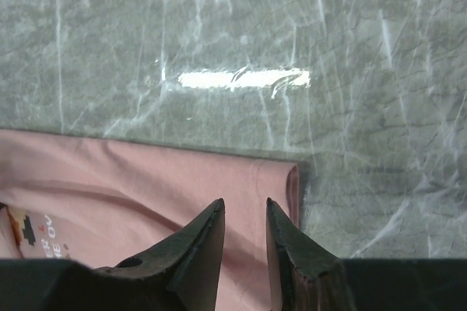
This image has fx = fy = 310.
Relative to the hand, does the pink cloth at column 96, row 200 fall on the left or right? Measured against the claw, the pink cloth at column 96, row 200 lies left.
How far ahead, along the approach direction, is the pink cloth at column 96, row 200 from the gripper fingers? The forward offset of the pink cloth at column 96, row 200 from the gripper's fingertips along the approach axis is 2.5 inches.
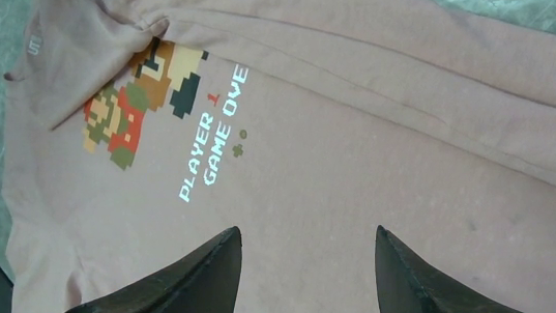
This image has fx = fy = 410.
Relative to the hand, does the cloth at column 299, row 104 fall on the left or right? Measured against the claw, the cloth at column 299, row 104 lies left.
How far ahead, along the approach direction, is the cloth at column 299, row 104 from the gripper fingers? The forward offset of the cloth at column 299, row 104 from the gripper's fingertips along the approach axis is 6.1 inches.
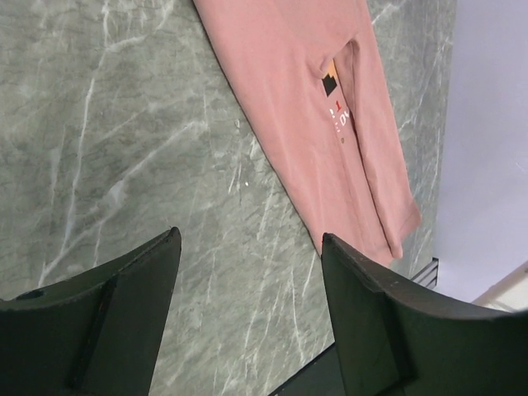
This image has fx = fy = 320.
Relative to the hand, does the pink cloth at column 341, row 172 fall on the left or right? Measured against the claw, the pink cloth at column 341, row 172 lies right.
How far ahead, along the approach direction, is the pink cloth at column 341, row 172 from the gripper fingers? The forward offset of the pink cloth at column 341, row 172 from the gripper's fingertips along the approach axis is 8.5 inches.
